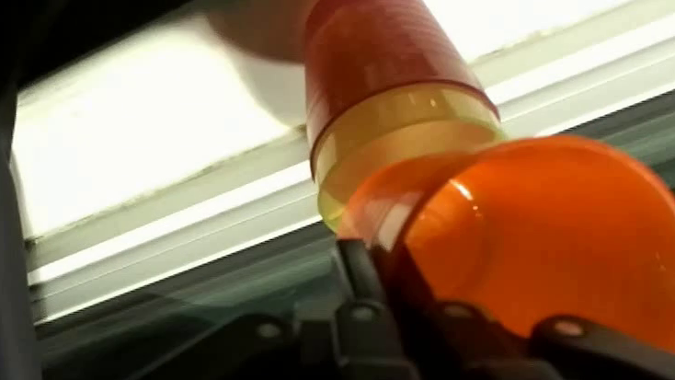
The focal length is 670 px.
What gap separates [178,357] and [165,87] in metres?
0.250

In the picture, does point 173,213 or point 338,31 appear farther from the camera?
point 173,213

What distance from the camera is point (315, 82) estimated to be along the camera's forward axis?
272mm

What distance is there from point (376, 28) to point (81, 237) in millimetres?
234

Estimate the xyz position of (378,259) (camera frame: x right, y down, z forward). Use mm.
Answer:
(9, 16, 162)

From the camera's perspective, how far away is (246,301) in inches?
16.55

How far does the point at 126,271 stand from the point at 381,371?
0.319 m

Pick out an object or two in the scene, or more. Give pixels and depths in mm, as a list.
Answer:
- red cup (385, 52): 248 mm
- yellow cup (404, 130): 215 mm

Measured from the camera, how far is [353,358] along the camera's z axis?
0.108m

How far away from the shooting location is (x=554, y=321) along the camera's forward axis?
12.9cm

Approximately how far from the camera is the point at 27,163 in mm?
354

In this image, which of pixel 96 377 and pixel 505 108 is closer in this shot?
pixel 505 108

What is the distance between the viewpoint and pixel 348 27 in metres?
0.277

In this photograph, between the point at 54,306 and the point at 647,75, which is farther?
the point at 54,306

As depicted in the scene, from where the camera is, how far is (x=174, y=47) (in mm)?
324

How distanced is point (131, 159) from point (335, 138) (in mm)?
181

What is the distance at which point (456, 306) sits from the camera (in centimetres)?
13.3

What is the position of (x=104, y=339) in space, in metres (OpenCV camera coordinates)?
(-0.152, 0.098, 0.422)
